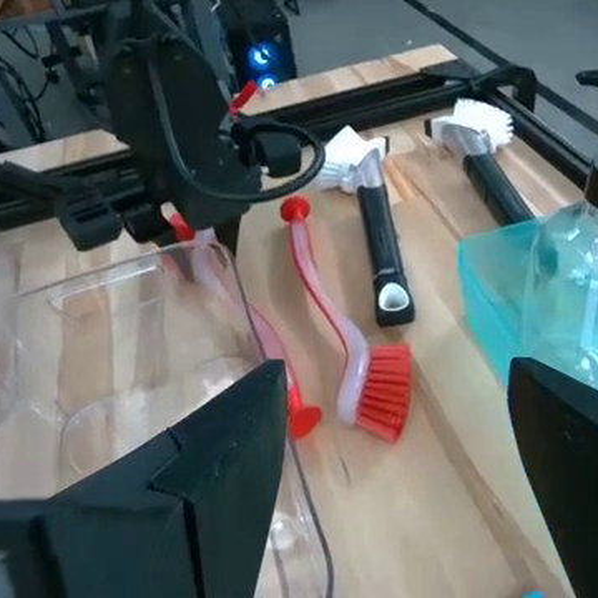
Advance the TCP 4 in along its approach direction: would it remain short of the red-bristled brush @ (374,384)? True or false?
True
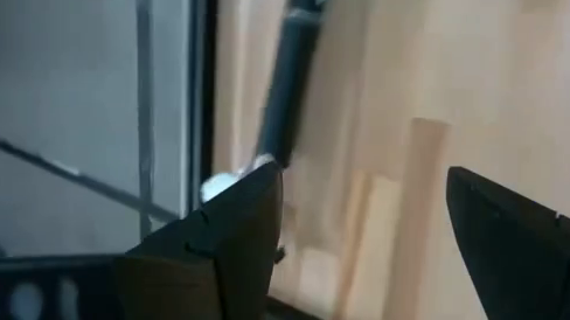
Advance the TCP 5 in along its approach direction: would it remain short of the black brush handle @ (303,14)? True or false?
True
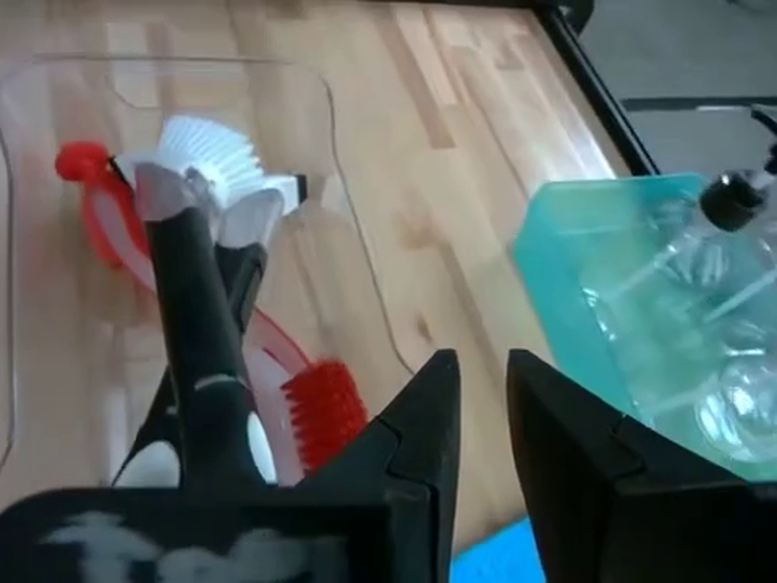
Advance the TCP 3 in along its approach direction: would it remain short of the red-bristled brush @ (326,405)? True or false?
True
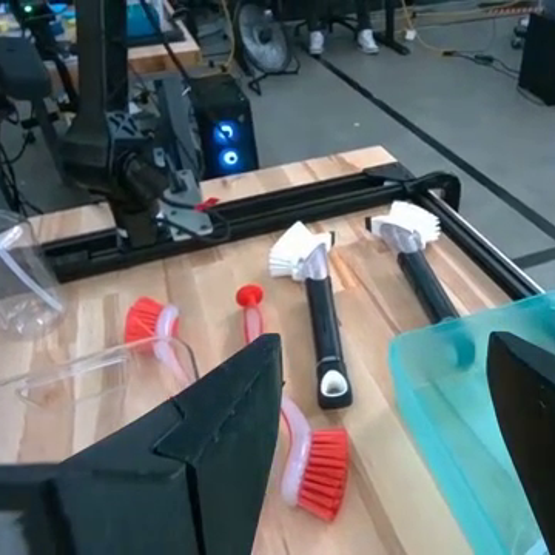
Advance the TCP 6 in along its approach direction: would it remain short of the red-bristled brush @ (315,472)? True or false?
True
